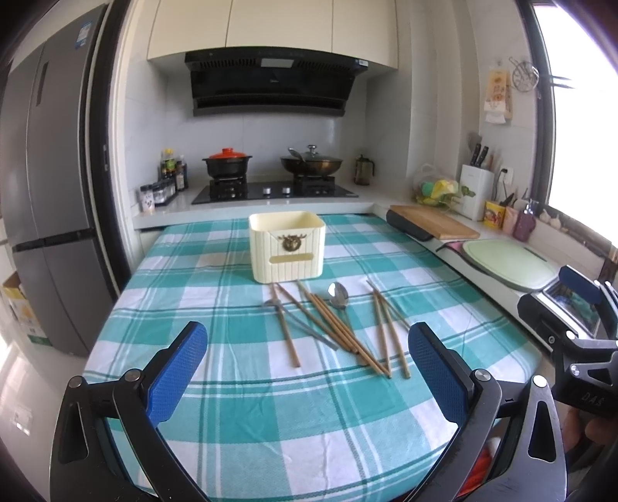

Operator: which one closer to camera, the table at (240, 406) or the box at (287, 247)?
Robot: table
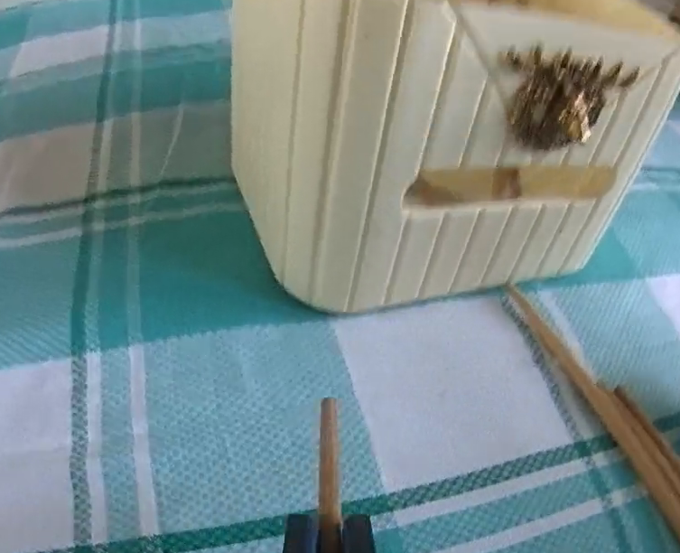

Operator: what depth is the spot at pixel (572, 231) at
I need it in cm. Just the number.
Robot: 22.6
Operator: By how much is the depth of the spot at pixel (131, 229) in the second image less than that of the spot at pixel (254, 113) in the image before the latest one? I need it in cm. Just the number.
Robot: 97.0
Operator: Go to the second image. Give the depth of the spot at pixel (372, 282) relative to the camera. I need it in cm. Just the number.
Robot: 20.6
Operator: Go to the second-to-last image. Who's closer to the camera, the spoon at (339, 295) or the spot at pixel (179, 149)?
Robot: spoon at (339, 295)
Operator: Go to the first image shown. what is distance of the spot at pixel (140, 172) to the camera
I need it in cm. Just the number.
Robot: 81.7
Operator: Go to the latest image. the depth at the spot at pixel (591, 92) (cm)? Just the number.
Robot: 16.6
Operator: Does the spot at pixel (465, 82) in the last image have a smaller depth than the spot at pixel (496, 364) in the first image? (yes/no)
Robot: yes
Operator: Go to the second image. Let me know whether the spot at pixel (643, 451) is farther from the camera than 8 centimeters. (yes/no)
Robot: yes
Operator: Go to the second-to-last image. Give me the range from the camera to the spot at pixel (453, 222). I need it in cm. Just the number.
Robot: 76.3
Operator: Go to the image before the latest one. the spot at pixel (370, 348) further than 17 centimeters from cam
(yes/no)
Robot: yes
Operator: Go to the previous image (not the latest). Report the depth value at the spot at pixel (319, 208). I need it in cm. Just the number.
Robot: 94.9
